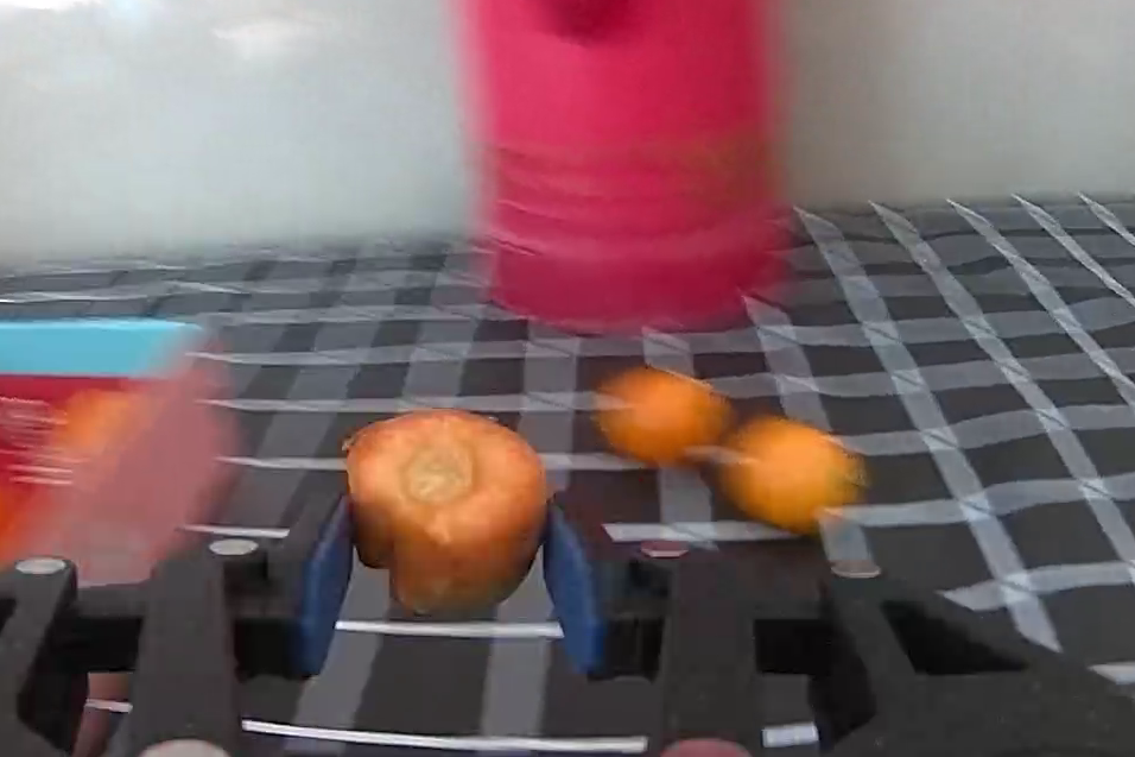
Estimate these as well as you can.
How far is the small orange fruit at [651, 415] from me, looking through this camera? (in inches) 10.7in
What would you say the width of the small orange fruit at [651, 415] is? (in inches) 1.6in
